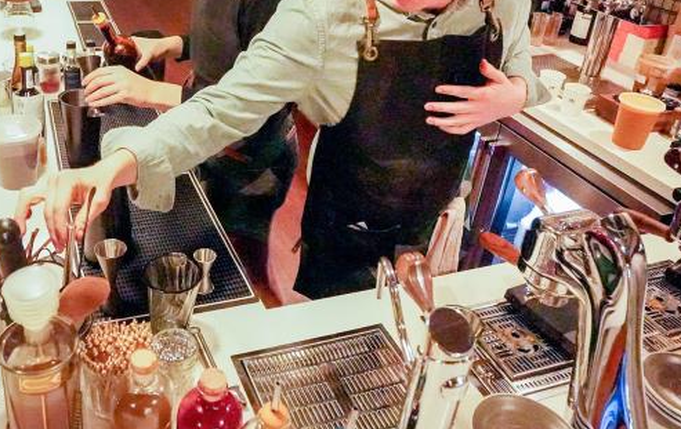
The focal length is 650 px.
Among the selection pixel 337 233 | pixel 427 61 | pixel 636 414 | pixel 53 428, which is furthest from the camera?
pixel 337 233

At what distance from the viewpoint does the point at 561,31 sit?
3.28 metres

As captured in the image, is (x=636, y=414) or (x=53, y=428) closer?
(x=53, y=428)

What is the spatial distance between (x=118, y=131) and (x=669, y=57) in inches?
92.4

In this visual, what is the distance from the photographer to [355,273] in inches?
65.5

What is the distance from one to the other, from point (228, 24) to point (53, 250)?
80 cm

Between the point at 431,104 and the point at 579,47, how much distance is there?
6.81 ft

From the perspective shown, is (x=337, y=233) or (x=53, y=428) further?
(x=337, y=233)

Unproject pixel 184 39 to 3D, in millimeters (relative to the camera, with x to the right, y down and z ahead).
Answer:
(-536, -602, 2121)

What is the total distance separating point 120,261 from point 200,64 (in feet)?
2.59

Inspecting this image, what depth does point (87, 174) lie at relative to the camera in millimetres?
977

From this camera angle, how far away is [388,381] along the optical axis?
3.86 feet

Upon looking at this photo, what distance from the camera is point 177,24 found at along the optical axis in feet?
19.2

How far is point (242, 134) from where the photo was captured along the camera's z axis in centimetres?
119

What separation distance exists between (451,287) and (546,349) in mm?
220

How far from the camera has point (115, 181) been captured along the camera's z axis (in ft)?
3.25

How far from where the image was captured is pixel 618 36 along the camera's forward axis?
105 inches

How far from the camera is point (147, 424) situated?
0.91 metres

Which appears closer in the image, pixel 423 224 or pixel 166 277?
pixel 166 277

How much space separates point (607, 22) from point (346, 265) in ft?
5.37

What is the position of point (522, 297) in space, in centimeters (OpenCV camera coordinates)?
(35, 16, 138)

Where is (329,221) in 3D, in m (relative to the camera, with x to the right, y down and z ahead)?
(-0.03, 0.01, 1.60)

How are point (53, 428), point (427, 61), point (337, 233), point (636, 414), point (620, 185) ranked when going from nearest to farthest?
point (53, 428)
point (636, 414)
point (427, 61)
point (337, 233)
point (620, 185)
